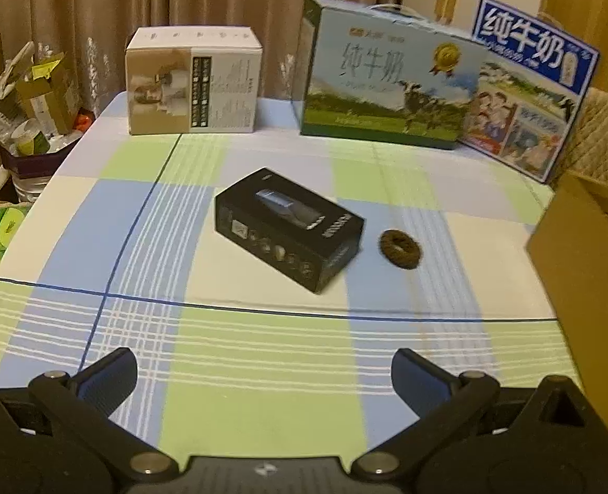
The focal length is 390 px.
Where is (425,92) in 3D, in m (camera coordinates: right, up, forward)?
(0.191, 0.236, 0.546)

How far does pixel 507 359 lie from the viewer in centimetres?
33.2

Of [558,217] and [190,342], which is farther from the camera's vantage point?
[558,217]

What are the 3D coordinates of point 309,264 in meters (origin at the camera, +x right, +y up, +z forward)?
(0.005, -0.015, 0.337)

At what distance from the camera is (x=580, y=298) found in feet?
1.123

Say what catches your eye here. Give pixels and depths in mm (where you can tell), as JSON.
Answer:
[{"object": "checked tablecloth", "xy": [223, 343], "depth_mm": 301}, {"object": "white box", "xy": [192, 83], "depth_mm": 473}, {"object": "black product box", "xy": [289, 229], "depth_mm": 344}, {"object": "brown ring-shaped hair tie", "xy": [402, 248]}]

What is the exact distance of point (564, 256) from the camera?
38.0cm

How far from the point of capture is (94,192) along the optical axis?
40.3cm

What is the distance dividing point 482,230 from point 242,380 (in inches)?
14.42

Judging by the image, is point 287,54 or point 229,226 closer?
point 229,226

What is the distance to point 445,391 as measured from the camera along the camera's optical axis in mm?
100

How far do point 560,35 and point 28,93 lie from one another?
3.814 feet

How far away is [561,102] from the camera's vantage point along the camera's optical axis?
0.525m

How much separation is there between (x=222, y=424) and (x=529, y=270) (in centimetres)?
40.4

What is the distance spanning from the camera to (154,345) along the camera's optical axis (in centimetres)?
28.6

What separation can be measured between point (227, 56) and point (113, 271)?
1.024 ft

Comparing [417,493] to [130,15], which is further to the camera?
[130,15]

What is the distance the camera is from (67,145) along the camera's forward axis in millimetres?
862
